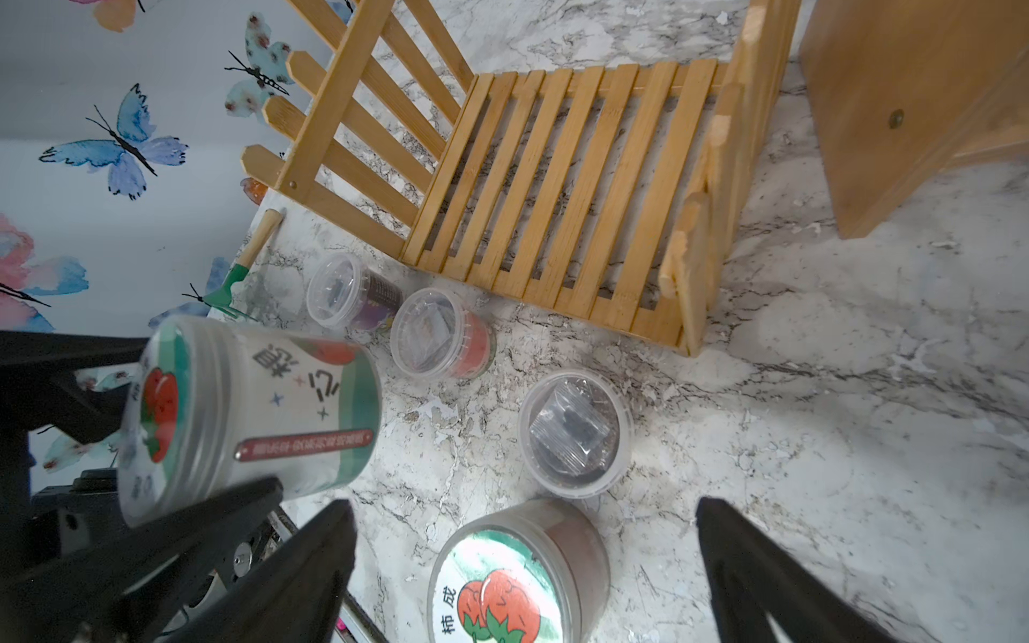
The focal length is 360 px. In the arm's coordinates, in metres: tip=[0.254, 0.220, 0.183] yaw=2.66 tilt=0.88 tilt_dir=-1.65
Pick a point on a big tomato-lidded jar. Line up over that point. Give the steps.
Big tomato-lidded jar: pixel (246, 412)
Spot straight below the gripper: (611, 486)
Gap right in the picture ≈ -0.113 m
Gap up in the picture ≈ 0.029 m
Picture right, in the arm's axes = (cos(yaw), sin(yaw)) = (cos(2.66), sin(2.66)) = (-0.886, 0.463)
Picture up, in the arm's axes = (-sin(yaw), cos(yaw)) = (-0.463, -0.886)
Move = gap right × picture right + gap up × picture up = -0.113 × (-0.886, 0.463) + 0.029 × (-0.463, -0.886) = (0.087, -0.078) m
Goal = tip + move = (0.254, 0.220) + (0.087, -0.078) = (0.341, 0.142) m
Distance to move = √(0.087² + (-0.078)²) = 0.117 m
Lined up before moving (within 0.02 m)? 0.117 ≥ 0.02, so no
